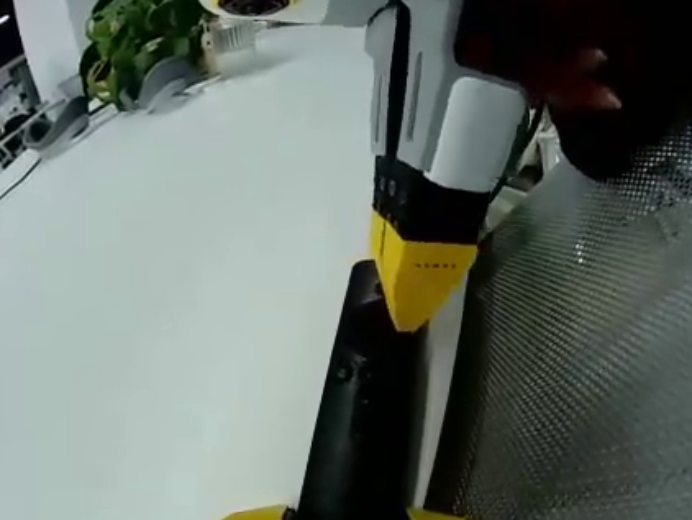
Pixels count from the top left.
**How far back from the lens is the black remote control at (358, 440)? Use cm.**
11.3

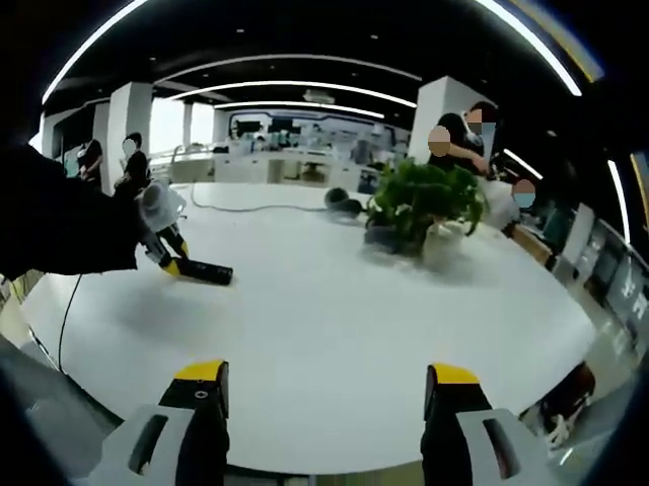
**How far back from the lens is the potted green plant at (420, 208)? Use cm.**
49.8

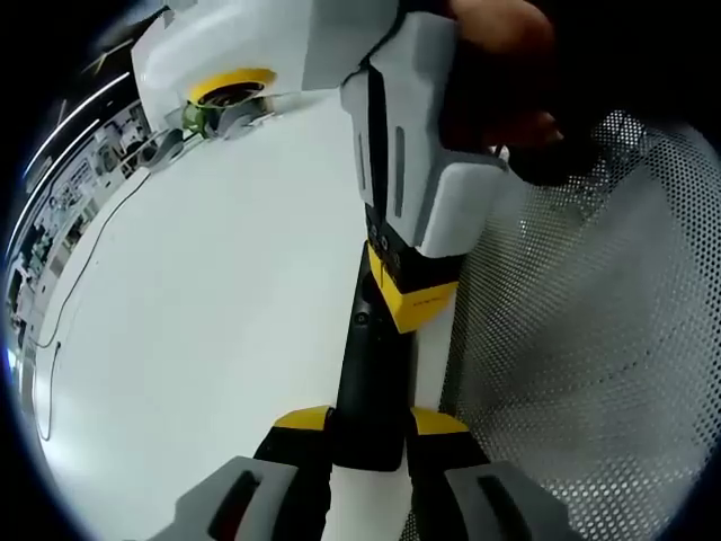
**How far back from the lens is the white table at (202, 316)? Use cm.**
15.8

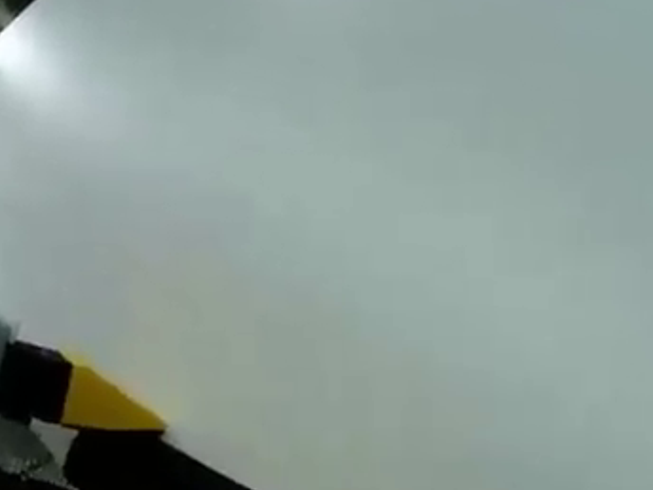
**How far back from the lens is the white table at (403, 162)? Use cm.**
17.6

